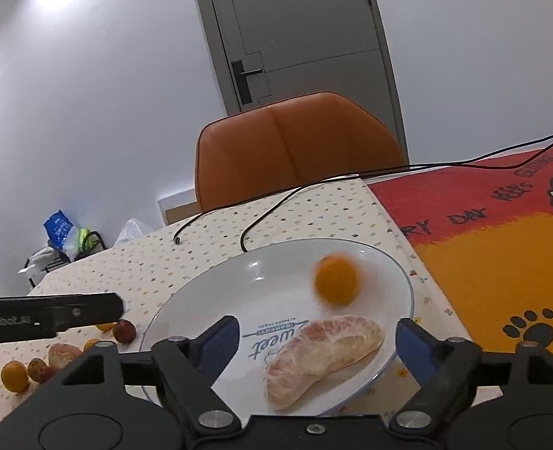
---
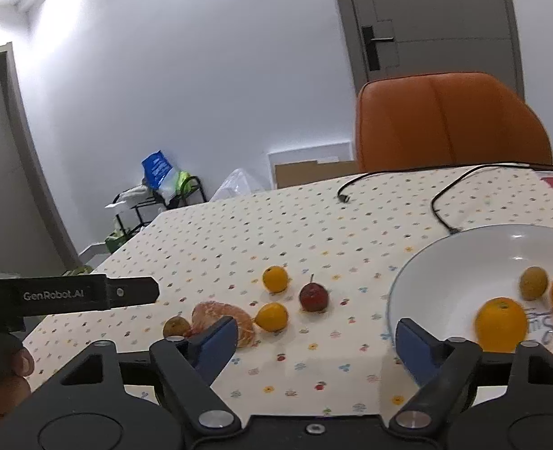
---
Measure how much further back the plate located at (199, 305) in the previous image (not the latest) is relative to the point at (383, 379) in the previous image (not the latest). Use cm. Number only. 10.4
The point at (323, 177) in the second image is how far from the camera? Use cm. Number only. 175.0
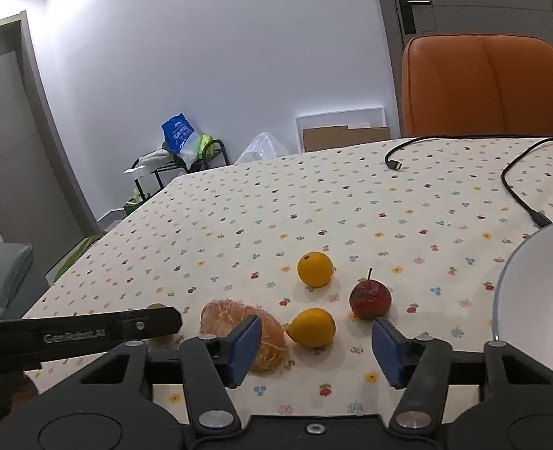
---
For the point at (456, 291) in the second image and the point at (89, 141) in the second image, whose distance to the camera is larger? point at (89, 141) in the second image
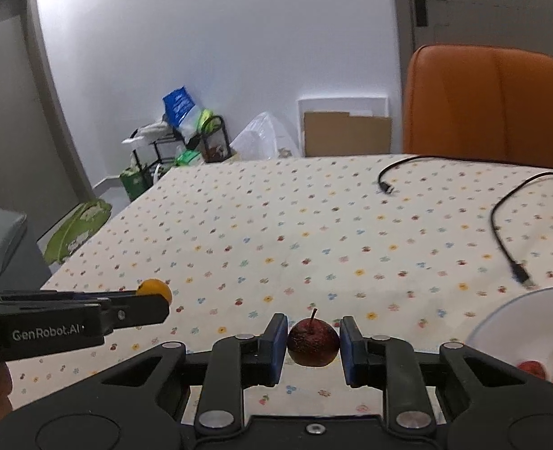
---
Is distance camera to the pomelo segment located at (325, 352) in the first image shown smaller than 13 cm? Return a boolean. false
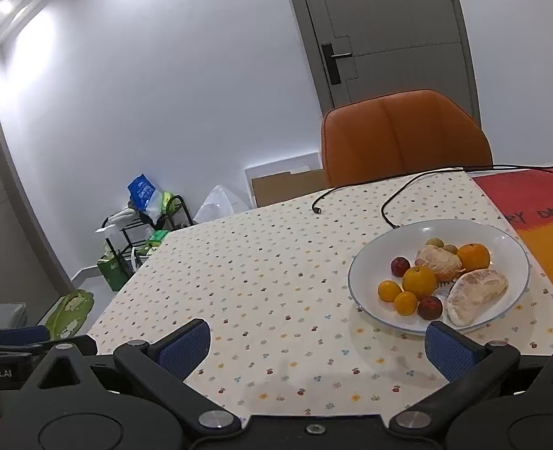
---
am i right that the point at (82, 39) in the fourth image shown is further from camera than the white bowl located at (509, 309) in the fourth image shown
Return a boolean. true
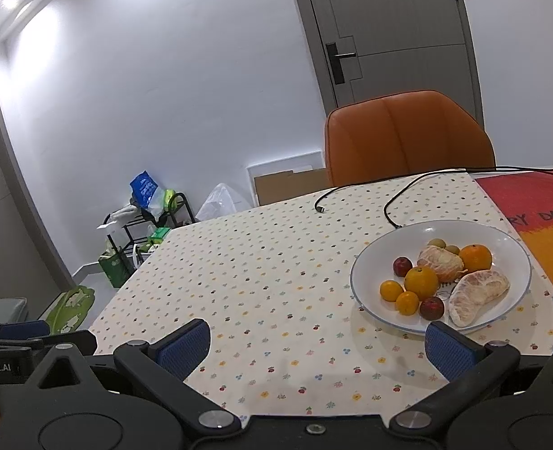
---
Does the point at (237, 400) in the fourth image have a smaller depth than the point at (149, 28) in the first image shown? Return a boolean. true
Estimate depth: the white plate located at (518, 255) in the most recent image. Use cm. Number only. 30.8
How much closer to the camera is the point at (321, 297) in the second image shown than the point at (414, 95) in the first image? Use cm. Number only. 113.9
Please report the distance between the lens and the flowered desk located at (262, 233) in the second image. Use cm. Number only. 45.9
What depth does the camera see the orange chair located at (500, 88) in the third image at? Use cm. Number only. 50.1
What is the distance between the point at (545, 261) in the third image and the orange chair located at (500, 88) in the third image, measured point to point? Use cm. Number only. 52.4
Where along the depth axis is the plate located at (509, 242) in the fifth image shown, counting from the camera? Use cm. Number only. 32.7
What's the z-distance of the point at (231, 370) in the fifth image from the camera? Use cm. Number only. 34.9
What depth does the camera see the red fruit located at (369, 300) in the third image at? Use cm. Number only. 19.3
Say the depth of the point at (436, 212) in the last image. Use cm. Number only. 51.7
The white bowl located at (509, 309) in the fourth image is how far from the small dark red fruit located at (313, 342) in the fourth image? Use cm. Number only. 14.5
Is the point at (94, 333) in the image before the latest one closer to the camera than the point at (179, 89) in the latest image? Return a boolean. true
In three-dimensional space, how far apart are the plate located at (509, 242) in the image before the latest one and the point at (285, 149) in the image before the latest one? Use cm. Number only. 166.9
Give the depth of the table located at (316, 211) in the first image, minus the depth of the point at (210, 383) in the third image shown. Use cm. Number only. 41.6
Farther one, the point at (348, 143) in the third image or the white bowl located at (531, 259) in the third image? point at (348, 143) in the third image
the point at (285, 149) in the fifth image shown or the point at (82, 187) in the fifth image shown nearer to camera point at (285, 149) in the fifth image shown
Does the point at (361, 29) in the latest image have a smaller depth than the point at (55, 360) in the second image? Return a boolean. false
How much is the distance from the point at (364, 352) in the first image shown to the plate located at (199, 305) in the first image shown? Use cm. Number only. 15.9
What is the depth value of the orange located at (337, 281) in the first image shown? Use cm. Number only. 24.4
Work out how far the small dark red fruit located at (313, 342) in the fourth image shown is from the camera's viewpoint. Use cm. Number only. 11.6
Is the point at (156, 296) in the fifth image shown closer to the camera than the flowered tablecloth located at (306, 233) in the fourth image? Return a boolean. false
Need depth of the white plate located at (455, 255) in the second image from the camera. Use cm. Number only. 25.1
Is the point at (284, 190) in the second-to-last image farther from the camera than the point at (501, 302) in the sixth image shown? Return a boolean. true
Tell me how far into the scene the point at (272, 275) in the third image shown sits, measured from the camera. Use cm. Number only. 26.8
